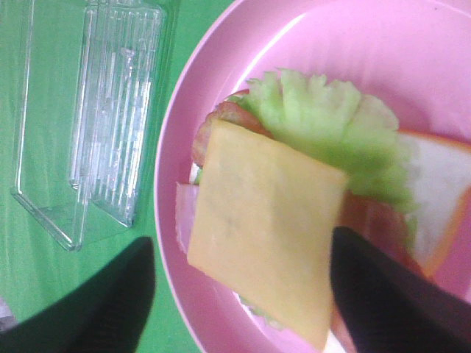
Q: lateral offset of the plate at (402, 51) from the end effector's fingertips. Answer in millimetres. Right by 69 mm
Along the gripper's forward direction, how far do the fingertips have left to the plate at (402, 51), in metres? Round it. 0.06 m
